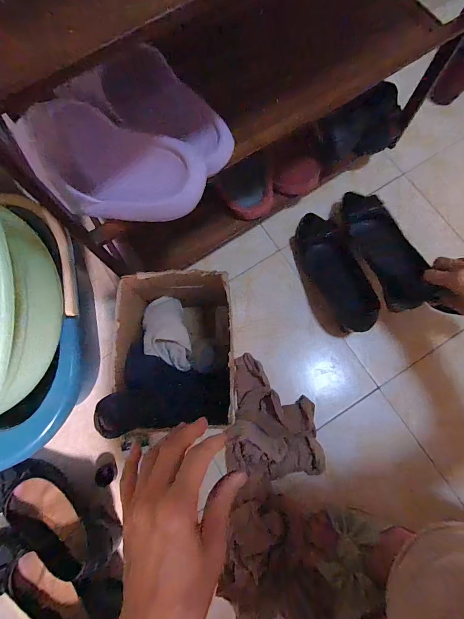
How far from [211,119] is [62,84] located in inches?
6.25

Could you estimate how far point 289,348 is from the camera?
59.0 cm

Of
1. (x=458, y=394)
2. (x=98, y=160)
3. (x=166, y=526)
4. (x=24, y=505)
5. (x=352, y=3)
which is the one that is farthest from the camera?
(x=458, y=394)

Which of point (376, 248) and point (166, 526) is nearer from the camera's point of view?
point (166, 526)

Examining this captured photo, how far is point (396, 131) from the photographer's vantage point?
0.616 meters

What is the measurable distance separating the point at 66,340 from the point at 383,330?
50.7 cm

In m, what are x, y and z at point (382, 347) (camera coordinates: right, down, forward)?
(0.261, 0.065, 0.580)

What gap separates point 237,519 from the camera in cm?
48.7

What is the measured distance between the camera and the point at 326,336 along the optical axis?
1.931 ft

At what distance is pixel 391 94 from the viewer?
0.558 meters

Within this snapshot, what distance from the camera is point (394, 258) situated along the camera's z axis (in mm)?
535

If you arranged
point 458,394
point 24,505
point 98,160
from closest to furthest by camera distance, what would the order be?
point 98,160
point 24,505
point 458,394

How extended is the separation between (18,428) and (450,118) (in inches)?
38.02

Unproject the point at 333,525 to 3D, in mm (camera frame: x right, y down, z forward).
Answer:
(146, 312, 486)

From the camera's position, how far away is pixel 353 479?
521 mm

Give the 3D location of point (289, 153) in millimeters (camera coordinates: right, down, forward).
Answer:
(95, -258, 545)

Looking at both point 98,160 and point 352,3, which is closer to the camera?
point 98,160

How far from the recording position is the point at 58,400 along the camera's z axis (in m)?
0.419

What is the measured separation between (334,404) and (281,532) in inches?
8.23

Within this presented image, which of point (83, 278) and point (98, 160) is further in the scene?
point (83, 278)

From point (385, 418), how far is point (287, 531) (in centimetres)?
23.5

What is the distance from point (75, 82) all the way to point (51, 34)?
0.088 m

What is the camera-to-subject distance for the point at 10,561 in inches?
18.70
